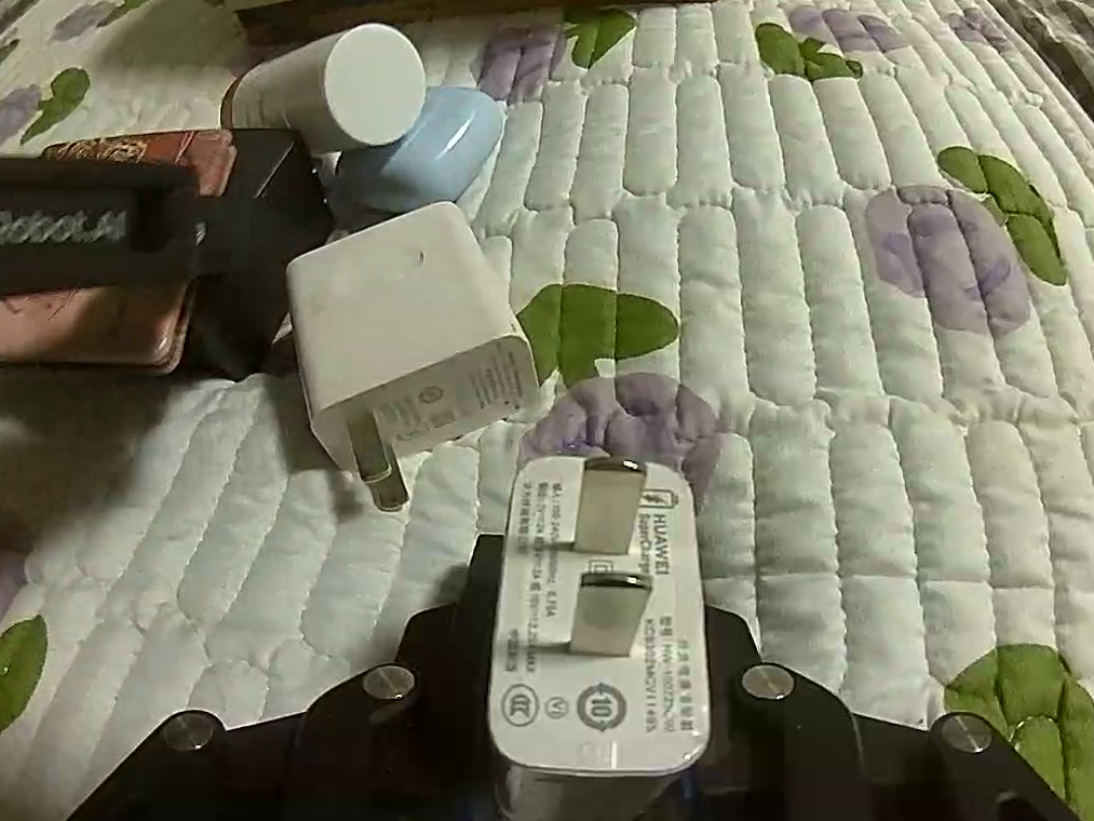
Between the white plug charger seen at <599, 695> and the flowered quilt seen at <901, 144>, which is nearer the lens? Reply in plain English. -> The white plug charger.
Teleop here, how wide is the loose charger seen at <404, 328> so I can set the jaws? Reply in plain English. -> It's about 4.6 centimeters across.
What depth does the camera see the loose charger seen at <404, 328> at? Reply in plain English. -> Roughly 13.6 centimeters.
